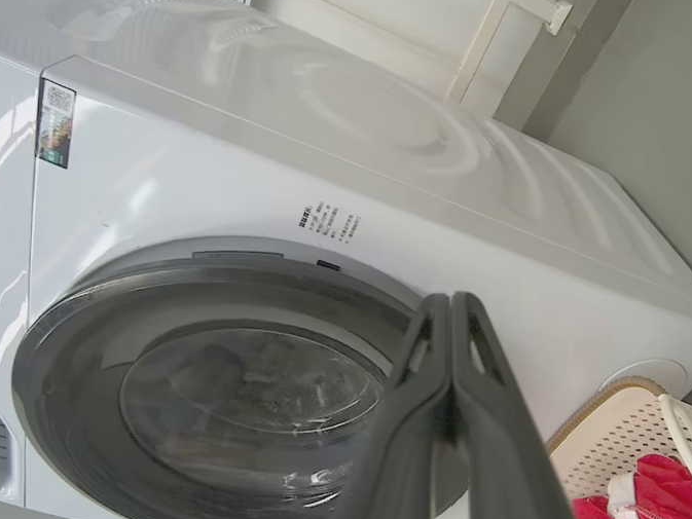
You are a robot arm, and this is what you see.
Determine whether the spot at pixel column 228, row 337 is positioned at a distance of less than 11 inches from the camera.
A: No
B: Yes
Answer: A: No
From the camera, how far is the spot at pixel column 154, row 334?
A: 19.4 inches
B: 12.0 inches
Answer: A: 19.4 inches
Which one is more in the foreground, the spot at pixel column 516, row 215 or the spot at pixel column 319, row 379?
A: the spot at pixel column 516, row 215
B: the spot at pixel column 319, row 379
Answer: A: the spot at pixel column 516, row 215
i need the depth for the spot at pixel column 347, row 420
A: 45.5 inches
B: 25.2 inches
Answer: B: 25.2 inches
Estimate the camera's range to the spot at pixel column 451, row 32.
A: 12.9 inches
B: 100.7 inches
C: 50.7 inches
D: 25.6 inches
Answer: C: 50.7 inches
